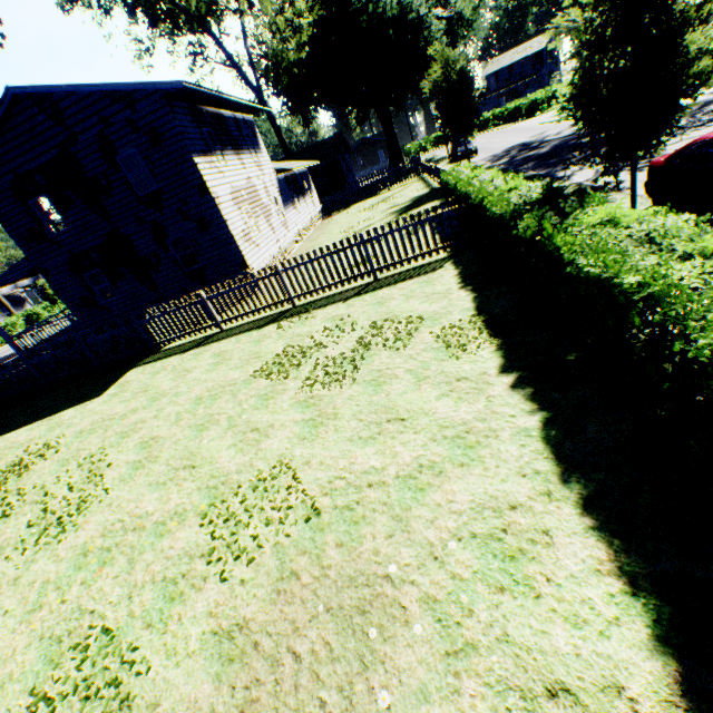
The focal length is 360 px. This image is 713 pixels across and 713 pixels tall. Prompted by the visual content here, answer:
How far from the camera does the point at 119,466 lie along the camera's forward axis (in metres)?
7.64

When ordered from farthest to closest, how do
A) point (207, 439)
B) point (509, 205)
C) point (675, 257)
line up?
point (509, 205) → point (207, 439) → point (675, 257)

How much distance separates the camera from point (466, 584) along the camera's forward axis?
337 centimetres

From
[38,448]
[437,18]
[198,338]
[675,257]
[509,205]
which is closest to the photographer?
[675,257]

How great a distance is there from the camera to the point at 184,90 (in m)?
13.6

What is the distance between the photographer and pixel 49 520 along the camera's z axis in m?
6.82

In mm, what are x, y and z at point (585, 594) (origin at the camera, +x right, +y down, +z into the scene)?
(1918, 1992, 2986)

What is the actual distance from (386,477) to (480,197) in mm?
8218

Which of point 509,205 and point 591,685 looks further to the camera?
point 509,205

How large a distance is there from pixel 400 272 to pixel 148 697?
11070mm

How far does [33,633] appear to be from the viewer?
15.4ft

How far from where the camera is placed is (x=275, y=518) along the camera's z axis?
4875 millimetres

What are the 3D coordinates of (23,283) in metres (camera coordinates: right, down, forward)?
(-19.95, -4.38, 21.39)

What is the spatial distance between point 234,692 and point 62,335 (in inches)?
882

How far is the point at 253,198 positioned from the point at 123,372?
36.3 ft

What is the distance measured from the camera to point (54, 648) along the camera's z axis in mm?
4379

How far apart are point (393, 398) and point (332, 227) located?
2312 cm

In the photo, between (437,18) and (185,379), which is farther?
(437,18)

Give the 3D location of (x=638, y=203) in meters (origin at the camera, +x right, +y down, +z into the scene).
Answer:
(7.46, -4.05, 9.41)

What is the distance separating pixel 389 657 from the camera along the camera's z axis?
3.10 metres

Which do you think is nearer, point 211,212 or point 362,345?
point 362,345

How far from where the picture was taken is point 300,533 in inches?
178

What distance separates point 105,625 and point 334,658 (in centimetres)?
317
